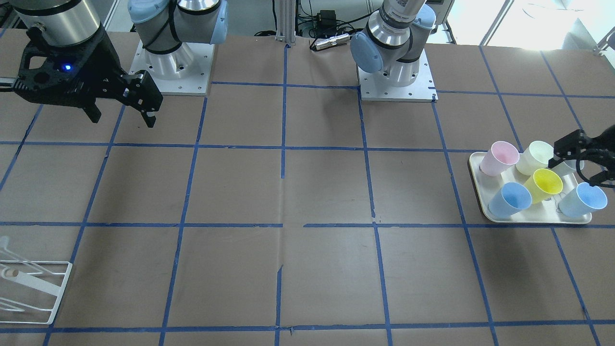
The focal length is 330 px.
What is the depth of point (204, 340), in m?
0.715
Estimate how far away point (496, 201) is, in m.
0.854
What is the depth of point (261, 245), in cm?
82.7
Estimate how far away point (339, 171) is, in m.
0.941
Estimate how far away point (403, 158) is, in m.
0.975
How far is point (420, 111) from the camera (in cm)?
106.5
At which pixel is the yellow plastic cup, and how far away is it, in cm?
(546, 183), 89.4 cm
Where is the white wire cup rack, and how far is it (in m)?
(12, 275), 0.599 m
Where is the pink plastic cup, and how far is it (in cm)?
(502, 154), 93.7 cm
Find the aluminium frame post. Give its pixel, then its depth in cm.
(286, 32), 116.0 cm
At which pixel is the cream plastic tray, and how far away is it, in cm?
(487, 186), 93.6 cm
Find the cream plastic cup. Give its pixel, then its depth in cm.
(530, 160), 90.8 cm
